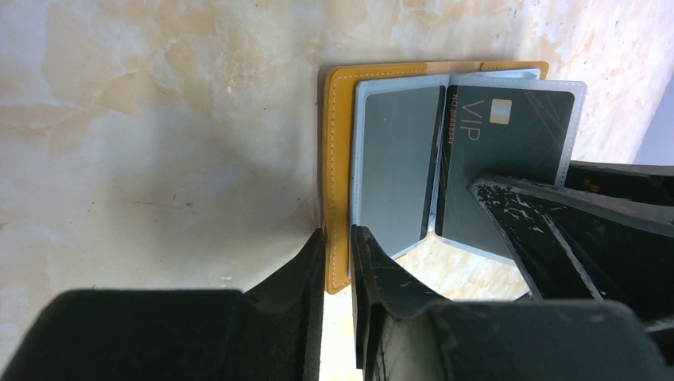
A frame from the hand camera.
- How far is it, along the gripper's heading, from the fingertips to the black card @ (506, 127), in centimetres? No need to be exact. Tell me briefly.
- 4cm more.
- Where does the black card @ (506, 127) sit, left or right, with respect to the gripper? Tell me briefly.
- Right, judging by the image.
